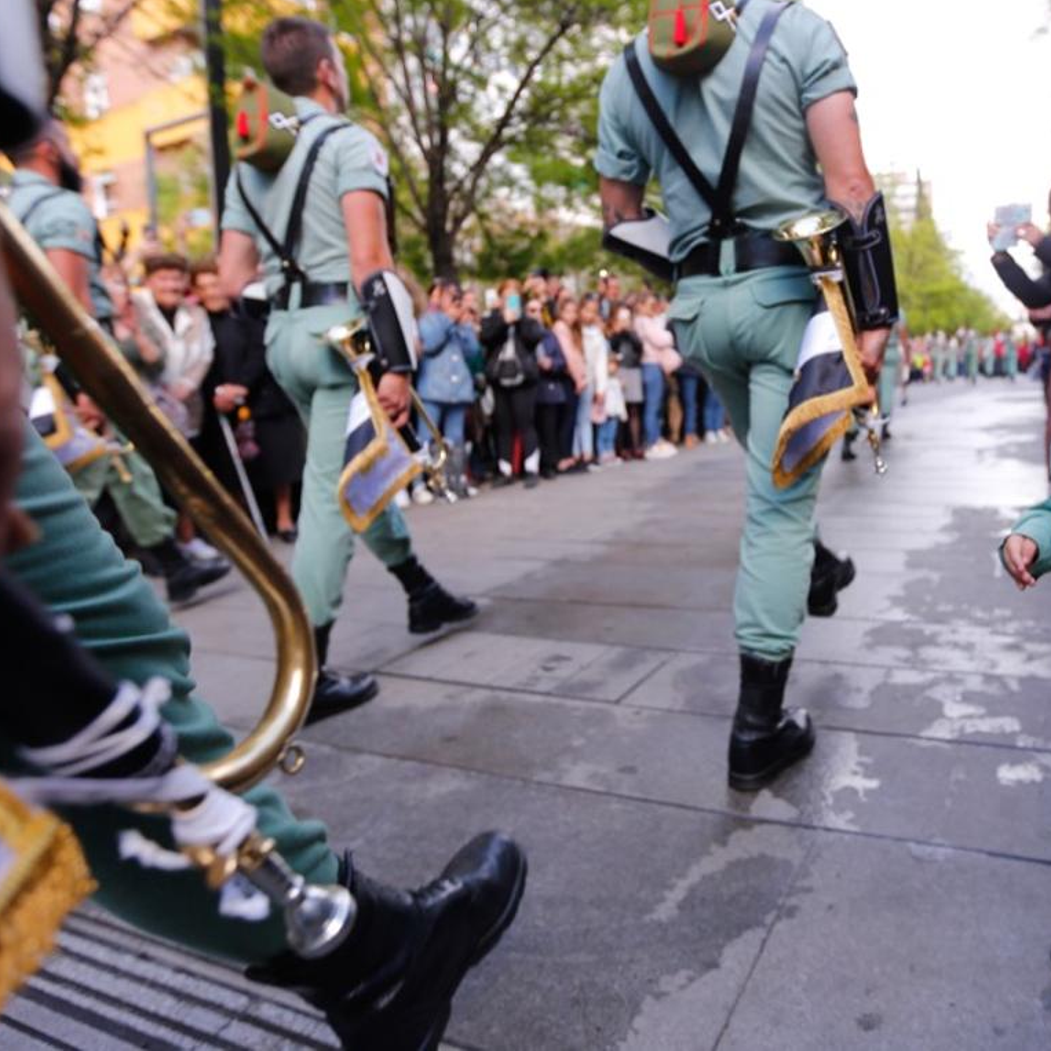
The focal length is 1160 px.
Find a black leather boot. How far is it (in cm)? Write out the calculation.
Position in the image: (408, 947)
Opposite edges: (323, 1014), (524, 858)
Size in pixels = sqrt((524 - 323)^2 + (1014 - 858)^2) = 254 px
Actual size ≈ 24.6 cm
Distance = focal length * actual size / size in pixels = 1160 * 24.6 / 254 = 112.3 cm
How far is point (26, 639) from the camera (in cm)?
75.6
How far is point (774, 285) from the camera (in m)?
1.853
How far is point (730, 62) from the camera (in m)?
1.855
